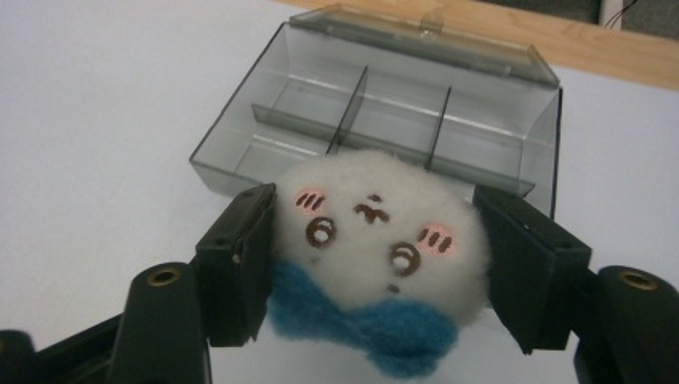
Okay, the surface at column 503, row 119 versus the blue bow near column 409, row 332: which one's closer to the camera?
blue bow near column 409, row 332
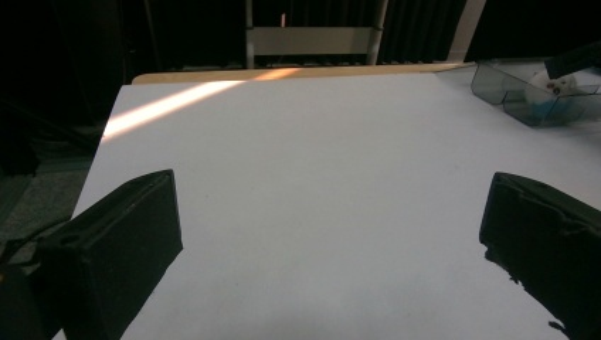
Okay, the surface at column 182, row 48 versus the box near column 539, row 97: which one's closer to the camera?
box near column 539, row 97
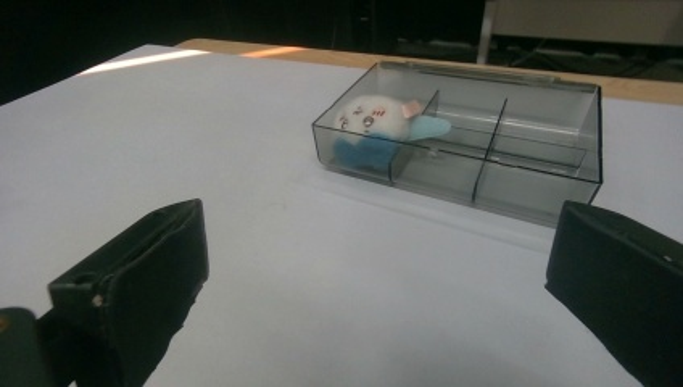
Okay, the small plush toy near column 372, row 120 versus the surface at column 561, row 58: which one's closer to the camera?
small plush toy near column 372, row 120
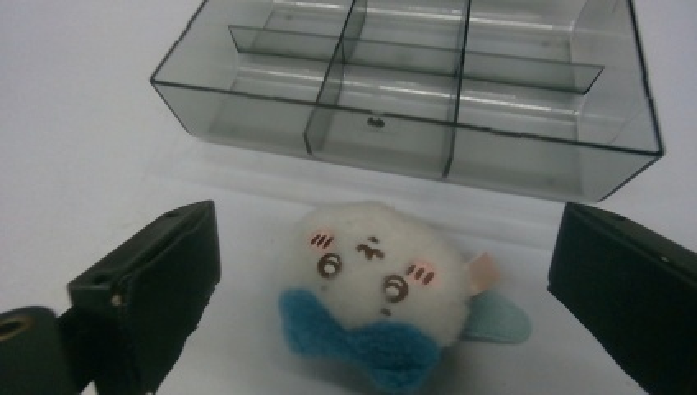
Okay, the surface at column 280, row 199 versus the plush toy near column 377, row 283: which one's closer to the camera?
plush toy near column 377, row 283
